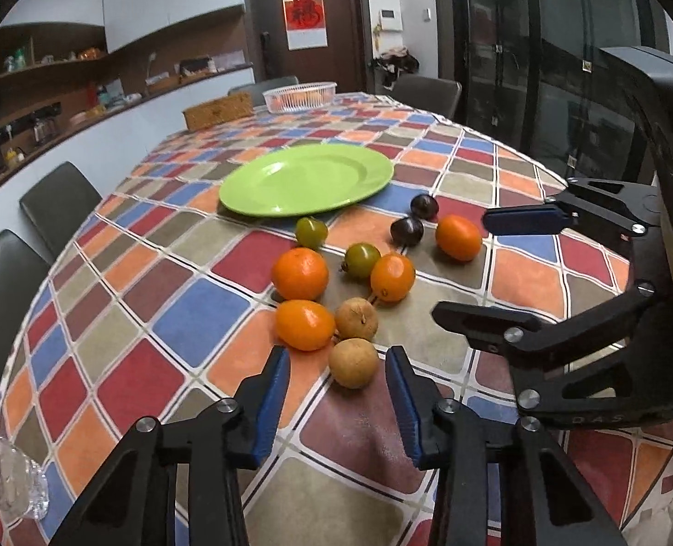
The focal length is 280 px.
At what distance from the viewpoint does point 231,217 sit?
1.013 feet

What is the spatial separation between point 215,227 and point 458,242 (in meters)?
0.249

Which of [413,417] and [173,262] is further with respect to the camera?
[173,262]

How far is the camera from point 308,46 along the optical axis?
179.9cm

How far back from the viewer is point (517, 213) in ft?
0.460

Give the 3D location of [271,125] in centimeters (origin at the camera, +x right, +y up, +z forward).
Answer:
(-17.7, 40.2, 67.9)

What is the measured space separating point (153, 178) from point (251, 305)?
0.508 meters

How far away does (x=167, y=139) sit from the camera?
0.868 metres

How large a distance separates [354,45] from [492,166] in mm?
2341

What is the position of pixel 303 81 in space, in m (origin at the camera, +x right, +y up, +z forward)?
(-0.283, 1.645, 2.007)

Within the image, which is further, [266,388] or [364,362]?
[364,362]

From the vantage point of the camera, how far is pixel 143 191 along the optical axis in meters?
0.448

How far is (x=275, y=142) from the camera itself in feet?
1.738

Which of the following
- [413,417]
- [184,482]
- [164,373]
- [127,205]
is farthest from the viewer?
[127,205]

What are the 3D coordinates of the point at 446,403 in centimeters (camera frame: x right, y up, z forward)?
(3.4, -4.0, 7.6)

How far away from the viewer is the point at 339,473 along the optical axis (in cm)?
11.5

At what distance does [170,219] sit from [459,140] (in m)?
0.528

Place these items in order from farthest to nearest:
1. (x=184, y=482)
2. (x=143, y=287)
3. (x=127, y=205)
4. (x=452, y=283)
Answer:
(x=127, y=205), (x=143, y=287), (x=452, y=283), (x=184, y=482)

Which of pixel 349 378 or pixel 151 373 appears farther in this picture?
pixel 151 373

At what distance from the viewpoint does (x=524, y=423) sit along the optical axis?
61mm

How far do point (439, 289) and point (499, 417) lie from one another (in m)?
0.103

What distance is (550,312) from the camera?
0.171 meters

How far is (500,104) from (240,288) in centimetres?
184.6
